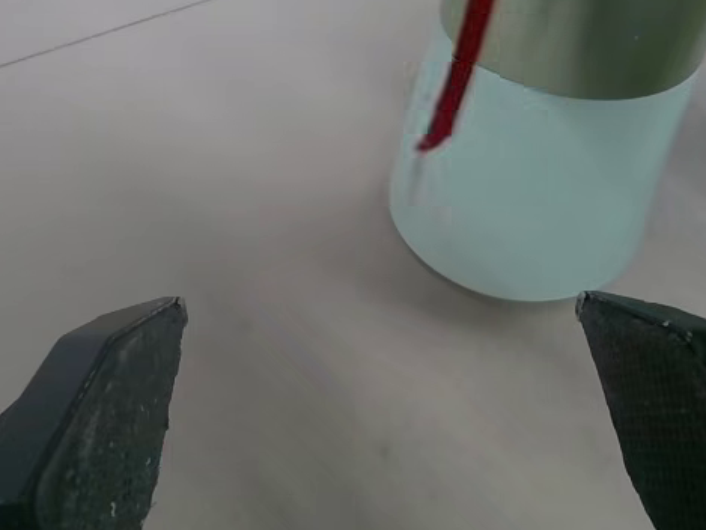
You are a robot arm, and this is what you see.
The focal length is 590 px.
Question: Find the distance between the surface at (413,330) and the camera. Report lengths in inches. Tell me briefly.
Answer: The surface at (413,330) has a depth from the camera of 7 in.

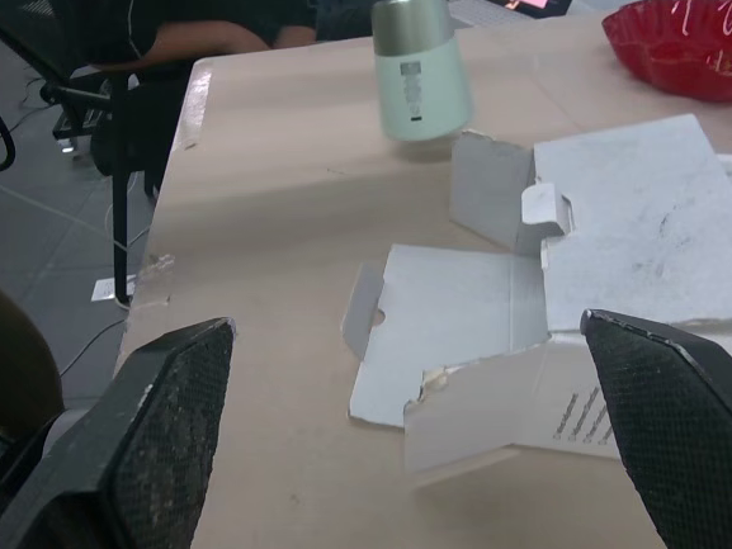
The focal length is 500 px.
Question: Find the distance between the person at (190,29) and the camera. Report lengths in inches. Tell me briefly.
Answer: The person at (190,29) has a depth from the camera of 36 in.

